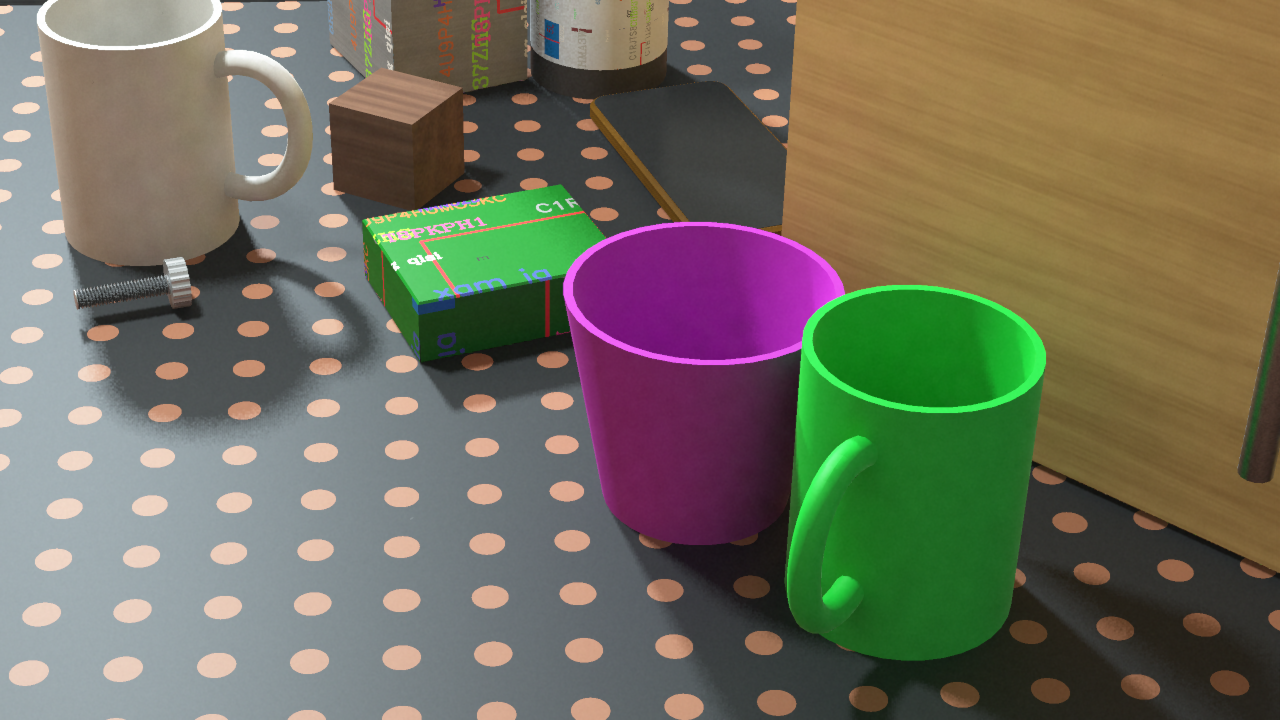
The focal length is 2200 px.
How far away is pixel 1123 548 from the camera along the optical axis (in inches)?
28.82

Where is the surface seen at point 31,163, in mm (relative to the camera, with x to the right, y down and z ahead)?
(-262, -85, 947)

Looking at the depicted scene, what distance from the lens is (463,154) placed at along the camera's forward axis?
943mm

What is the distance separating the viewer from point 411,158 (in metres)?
0.905

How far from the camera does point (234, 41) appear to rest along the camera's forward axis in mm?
1058

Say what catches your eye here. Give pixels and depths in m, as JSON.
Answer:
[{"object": "mug", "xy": [154, 126], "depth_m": 0.844}]

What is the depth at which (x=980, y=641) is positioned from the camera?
68.7cm

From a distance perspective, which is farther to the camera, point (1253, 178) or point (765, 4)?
point (765, 4)

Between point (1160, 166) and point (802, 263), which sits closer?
point (1160, 166)

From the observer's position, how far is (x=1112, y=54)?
0.681 meters

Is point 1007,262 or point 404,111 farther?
point 404,111

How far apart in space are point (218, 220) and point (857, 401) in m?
0.345

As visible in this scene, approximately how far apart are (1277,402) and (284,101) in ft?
1.318

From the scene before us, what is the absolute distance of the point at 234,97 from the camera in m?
1.006

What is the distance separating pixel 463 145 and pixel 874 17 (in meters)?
0.257

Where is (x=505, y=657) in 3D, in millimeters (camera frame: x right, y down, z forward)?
(-41, 92, 677)

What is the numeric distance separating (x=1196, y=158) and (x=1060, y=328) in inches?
3.37

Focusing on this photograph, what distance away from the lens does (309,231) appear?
0.902 metres
